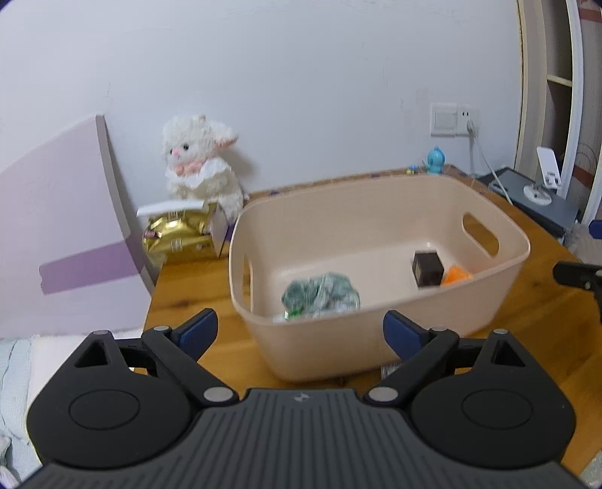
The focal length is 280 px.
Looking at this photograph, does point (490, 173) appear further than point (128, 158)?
Yes

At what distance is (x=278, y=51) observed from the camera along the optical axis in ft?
1.609

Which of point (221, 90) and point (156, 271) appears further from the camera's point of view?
point (156, 271)

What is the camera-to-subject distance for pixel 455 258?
36.9cm

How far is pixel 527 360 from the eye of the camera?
0.062m

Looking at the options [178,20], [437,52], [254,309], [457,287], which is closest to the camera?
[457,287]

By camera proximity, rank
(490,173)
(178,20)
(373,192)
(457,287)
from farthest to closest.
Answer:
(490,173) → (178,20) → (373,192) → (457,287)

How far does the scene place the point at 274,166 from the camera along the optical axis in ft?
2.100

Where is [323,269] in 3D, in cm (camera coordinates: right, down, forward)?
(3.0, 3.6, 40.4)

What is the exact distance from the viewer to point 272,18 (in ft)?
1.457

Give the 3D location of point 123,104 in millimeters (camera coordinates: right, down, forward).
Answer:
(-396, -313, 475)

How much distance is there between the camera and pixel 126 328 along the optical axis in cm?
65.2

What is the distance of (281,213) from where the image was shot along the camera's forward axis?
361mm

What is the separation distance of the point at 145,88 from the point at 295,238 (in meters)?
0.475

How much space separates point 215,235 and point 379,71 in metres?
0.513

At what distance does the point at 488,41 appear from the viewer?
50.6 cm

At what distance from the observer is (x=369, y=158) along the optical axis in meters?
0.670

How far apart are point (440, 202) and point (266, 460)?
405 mm

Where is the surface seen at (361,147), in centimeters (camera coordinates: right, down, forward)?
(14.4, -23.8, 65.1)

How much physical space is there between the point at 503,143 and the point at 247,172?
0.812m

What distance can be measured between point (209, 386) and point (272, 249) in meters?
0.322

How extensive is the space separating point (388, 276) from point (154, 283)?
0.590 metres

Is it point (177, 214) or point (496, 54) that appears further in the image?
point (496, 54)
